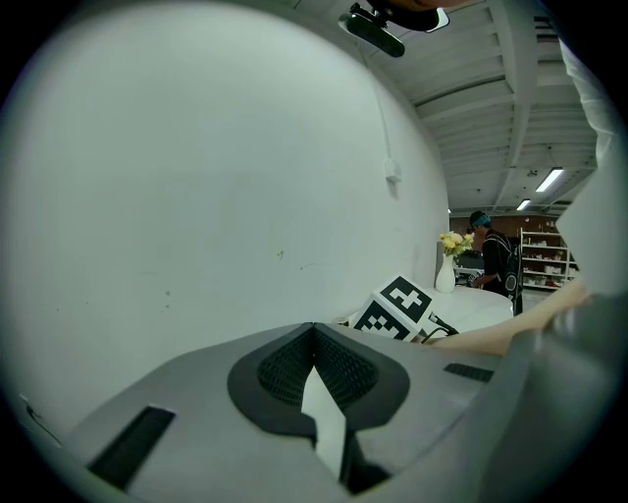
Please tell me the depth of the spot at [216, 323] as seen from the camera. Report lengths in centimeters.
~26.2 cm
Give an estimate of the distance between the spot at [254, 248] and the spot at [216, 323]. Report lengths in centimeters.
~18.3 cm
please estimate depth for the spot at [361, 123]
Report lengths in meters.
~0.491 m
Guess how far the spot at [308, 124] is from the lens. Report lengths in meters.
~0.357 m
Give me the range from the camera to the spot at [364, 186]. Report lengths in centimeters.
~50.1 cm
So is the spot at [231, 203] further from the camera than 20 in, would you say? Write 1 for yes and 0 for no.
0
